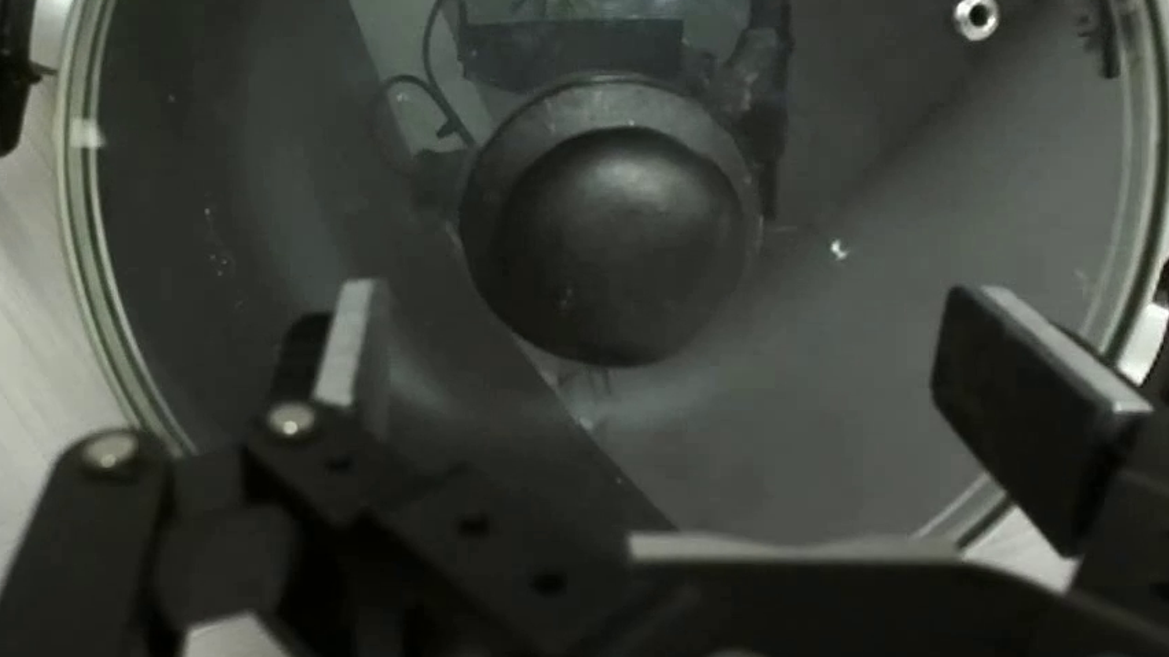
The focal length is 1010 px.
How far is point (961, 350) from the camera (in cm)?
15.5
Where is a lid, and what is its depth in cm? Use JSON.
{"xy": [623, 14], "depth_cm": 21.3}
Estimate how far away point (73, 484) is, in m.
0.103
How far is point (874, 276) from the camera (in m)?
0.220
